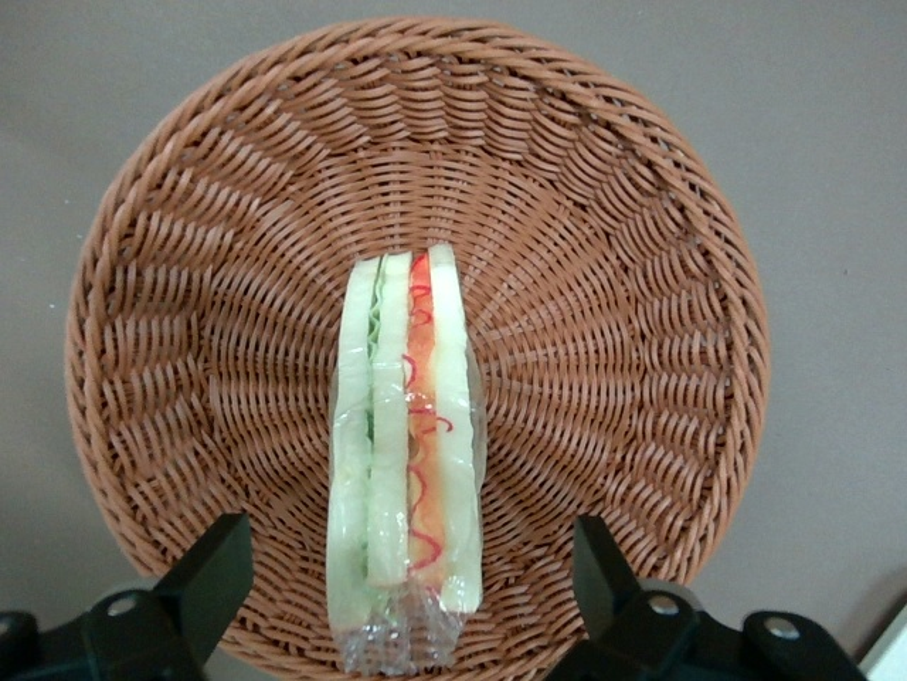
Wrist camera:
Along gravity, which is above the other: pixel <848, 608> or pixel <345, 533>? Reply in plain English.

It's pixel <345, 533>.

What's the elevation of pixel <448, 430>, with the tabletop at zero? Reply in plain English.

Its height is 9.3cm.

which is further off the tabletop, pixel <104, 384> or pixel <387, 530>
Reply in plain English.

Pixel <387, 530> is higher.

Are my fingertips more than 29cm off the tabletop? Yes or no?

no

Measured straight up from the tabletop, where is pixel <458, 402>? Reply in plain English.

Its height is 8.6cm.

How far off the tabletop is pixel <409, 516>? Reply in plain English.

It's 11.3cm up.

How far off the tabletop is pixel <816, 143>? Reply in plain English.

It's 0.0cm up.

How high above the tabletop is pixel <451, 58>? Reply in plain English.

It's 5.1cm up.

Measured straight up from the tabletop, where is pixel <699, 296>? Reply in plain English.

It's 4.7cm up.

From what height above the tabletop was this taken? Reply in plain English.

The camera is at 27.8cm.

